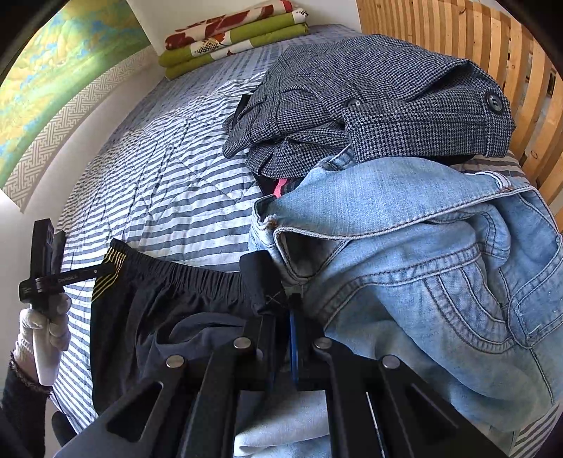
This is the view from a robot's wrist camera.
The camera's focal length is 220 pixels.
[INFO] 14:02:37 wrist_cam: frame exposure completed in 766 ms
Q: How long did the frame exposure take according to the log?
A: The log says the frame exposure took 766 ms.
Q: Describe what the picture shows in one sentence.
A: A dark gripper reaches over a striped bedsheet with a pile of clothes on it, including black, blue denim and grey checked garments, while a gloved hand holds a black device at the left.
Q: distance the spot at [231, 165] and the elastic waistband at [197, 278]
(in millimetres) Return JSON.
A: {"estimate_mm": 172}
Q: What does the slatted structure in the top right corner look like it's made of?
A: It looks like it's made of light-coloured wood.
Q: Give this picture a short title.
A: Clothes piled on a bed
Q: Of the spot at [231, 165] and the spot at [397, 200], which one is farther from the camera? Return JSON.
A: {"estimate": "spot at [231, 165]"}
